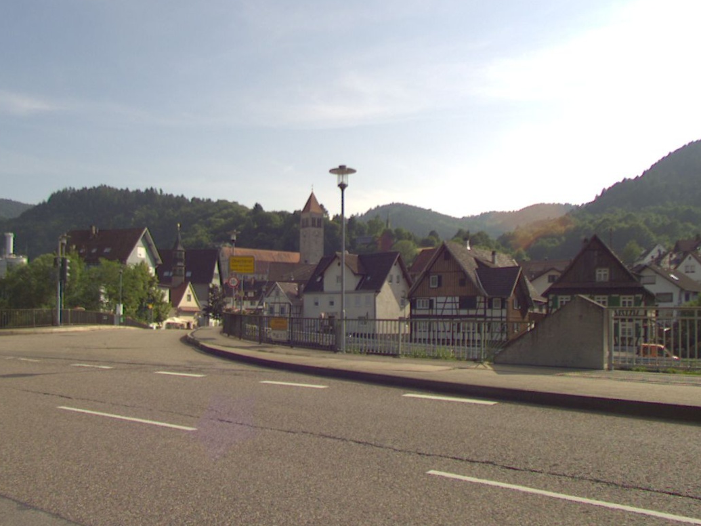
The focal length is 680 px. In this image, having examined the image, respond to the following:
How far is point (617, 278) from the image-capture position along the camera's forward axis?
69.5 meters

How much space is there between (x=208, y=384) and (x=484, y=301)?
65.7 m

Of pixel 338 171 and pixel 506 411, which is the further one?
pixel 338 171

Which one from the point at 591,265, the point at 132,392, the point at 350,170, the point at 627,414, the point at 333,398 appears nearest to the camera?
the point at 627,414

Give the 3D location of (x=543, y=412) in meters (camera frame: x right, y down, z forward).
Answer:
(2.51, 1.90, 9.00)

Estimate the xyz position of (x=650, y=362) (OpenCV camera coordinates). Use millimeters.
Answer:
(5499, 1804, 12900)

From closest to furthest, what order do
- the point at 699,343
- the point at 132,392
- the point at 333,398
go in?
the point at 333,398, the point at 132,392, the point at 699,343

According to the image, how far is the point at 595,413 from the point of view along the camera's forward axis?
893cm

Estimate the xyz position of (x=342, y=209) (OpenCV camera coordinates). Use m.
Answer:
(-0.25, -1.45, 18.87)

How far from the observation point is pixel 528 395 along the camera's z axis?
9805 millimetres

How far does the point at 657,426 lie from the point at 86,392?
8.34 m

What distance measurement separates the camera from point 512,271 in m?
75.8

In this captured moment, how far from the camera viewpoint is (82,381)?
12.7m

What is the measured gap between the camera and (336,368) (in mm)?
13549

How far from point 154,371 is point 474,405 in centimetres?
790

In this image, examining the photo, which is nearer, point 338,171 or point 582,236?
point 338,171

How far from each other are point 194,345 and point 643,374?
49.6 ft

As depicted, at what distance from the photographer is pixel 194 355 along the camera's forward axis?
19.6 metres

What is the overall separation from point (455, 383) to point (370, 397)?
4.67 ft

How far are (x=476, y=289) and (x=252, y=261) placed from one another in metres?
53.6

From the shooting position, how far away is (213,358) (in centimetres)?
1865

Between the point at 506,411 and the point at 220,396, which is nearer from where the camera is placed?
the point at 506,411

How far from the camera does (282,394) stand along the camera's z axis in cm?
1076
